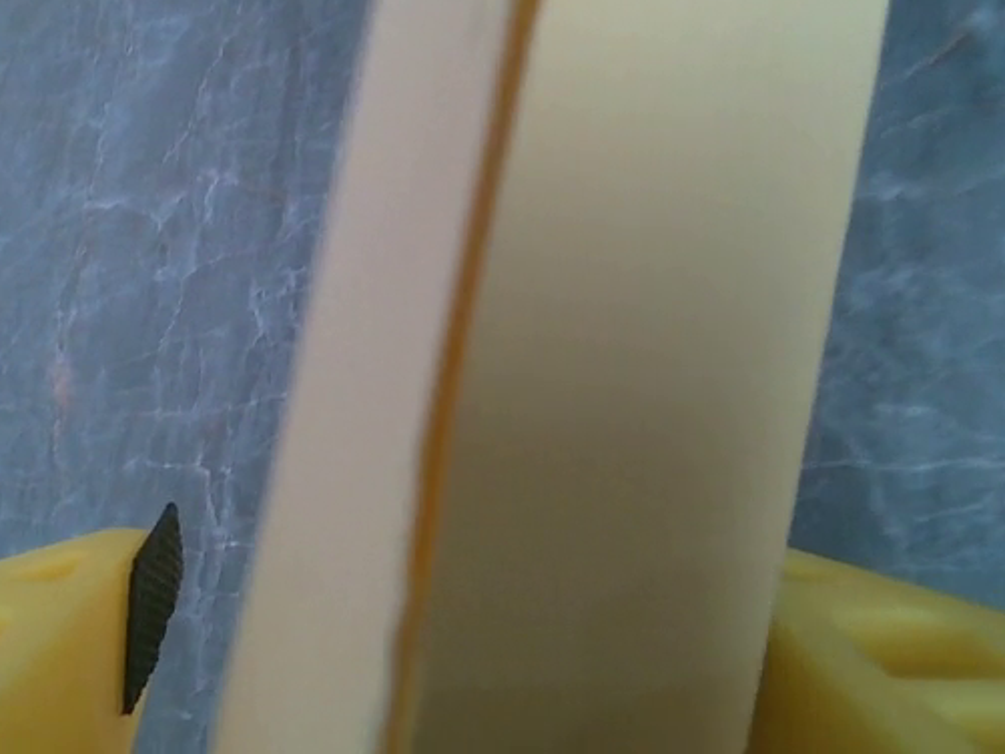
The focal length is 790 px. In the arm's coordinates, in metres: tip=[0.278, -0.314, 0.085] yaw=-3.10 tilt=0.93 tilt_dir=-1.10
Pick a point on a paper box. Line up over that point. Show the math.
Paper box: at (616, 293)
Spot straight below the gripper: (604, 570)
Error right in the picture ≈ 0.036 m
Error up in the picture ≈ 0.017 m
Picture right, in the arm's axes = (cos(yaw), sin(yaw)) = (cos(-3.10), sin(-3.10)) = (-0.999, -0.042)
Picture up, in the arm's axes = (-sin(yaw), cos(yaw)) = (0.042, -0.999)
Move = error right * picture right + error up * picture up = 0.036 * (-0.999, -0.042) + 0.017 * (0.042, -0.999) = (-0.035, -0.018) m
Target = tip + move = (0.278, -0.314) + (-0.035, -0.018) = (0.243, -0.332) m
Distance to move = sqrt((-0.035)^2 + (-0.018)^2) = 0.039 m
Already lined up (within 0.02 m)? 0.039 >= 0.02, so no
